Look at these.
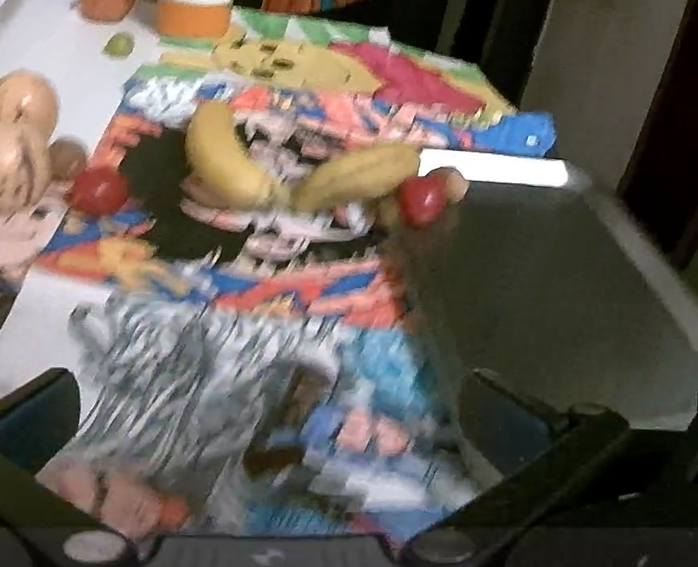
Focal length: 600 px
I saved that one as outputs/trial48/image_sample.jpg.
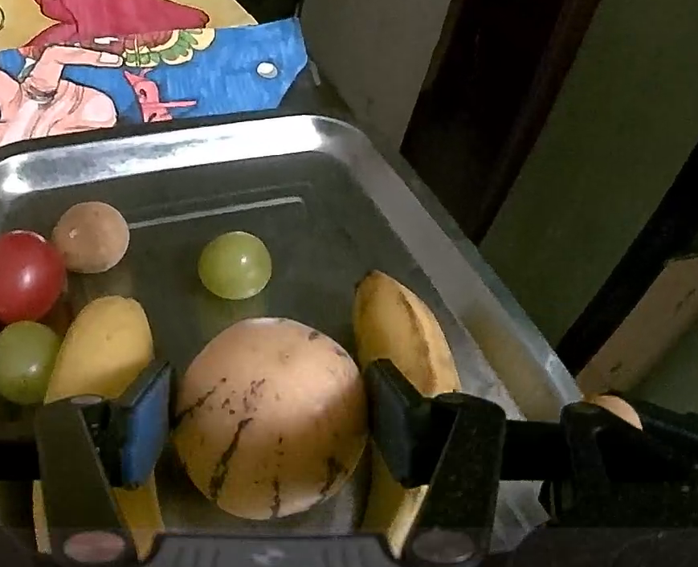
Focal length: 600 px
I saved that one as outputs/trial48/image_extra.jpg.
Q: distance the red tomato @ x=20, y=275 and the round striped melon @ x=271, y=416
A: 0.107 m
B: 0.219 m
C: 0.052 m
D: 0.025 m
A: A
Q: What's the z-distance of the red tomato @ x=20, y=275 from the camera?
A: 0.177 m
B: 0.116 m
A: A
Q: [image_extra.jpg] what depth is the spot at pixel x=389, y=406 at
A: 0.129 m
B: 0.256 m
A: A
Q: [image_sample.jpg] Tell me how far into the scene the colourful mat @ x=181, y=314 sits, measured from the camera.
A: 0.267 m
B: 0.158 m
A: A
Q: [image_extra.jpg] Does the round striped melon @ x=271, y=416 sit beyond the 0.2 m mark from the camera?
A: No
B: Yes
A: A
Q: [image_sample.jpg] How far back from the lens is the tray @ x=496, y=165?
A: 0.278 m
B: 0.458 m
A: B
